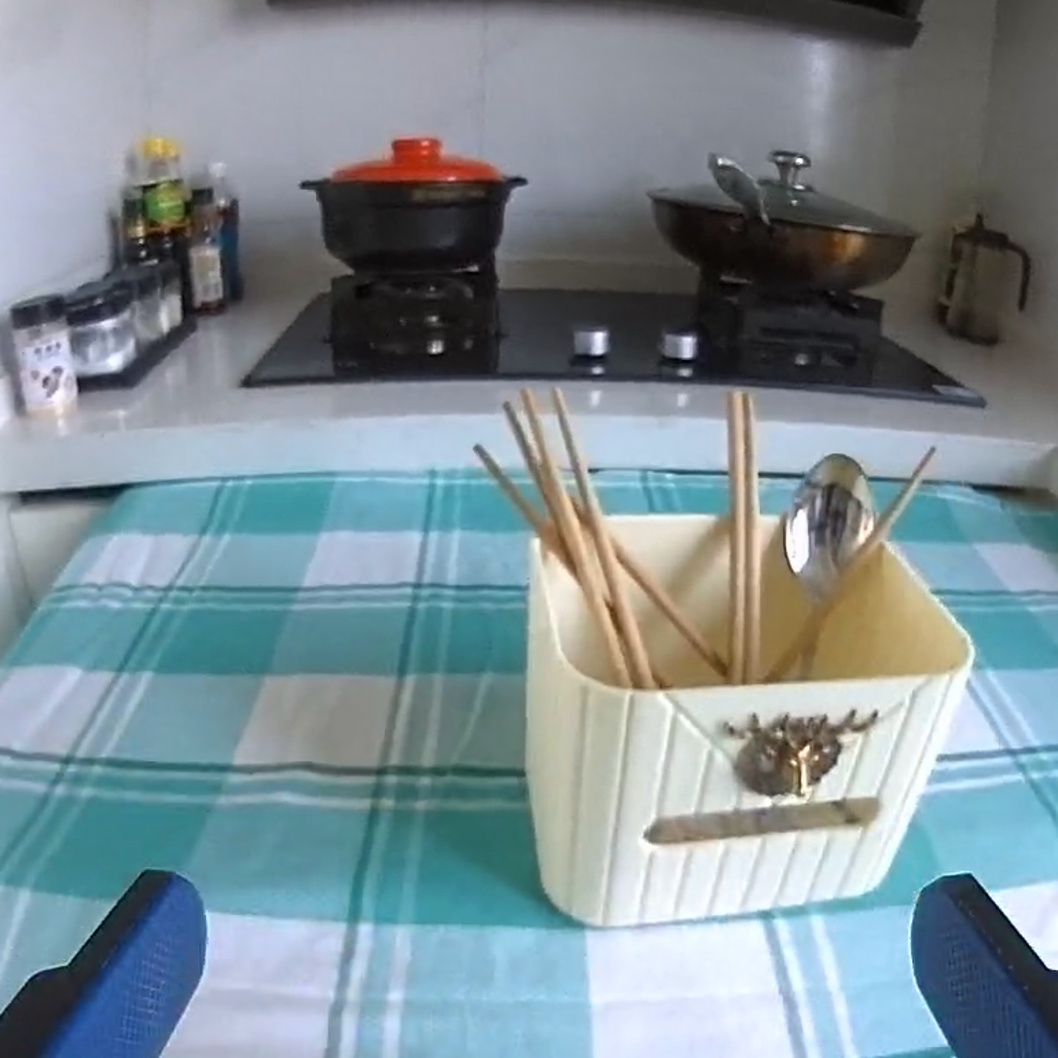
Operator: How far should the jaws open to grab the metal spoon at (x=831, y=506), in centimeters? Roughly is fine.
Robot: roughly 4 cm
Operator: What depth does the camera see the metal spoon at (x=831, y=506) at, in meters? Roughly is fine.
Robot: roughly 0.36 m
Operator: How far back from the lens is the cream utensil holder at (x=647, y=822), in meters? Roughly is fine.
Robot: roughly 0.30 m
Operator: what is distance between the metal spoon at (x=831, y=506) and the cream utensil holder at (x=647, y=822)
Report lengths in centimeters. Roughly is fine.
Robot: roughly 17 cm
